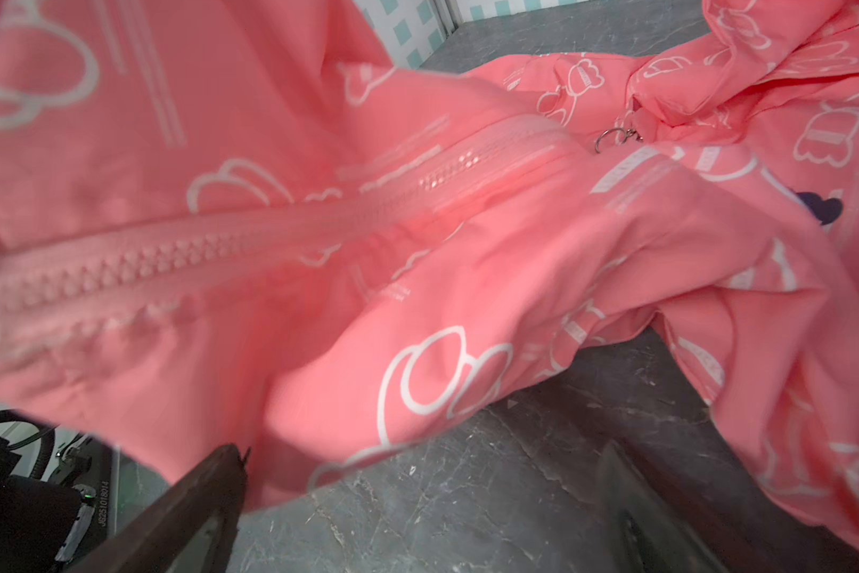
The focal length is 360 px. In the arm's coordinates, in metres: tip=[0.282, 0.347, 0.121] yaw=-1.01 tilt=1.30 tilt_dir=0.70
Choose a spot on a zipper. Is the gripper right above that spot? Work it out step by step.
Zipper: at (14, 306)
Spot straight below the gripper: (523, 554)
Error right in the picture ≈ -0.056 m
Error up in the picture ≈ 0.015 m
Picture right, in the arm's axes = (cos(yaw), sin(yaw)) = (cos(-1.01), sin(-1.01)) = (0.532, -0.847)
Picture up, in the arm's axes = (-sin(yaw), cos(yaw)) = (0.847, 0.532)
Move = error right · picture right + error up · picture up = -0.056 · (0.532, -0.847) + 0.015 · (0.847, 0.532) = (-0.017, 0.055) m
Target = tip + move = (0.282, 0.347) + (-0.017, 0.055) = (0.265, 0.402) m
Length of the move = √((-0.017)² + 0.055²) = 0.058 m
Lined up (within 0.02 m)? 0.058 ≥ 0.02, so no
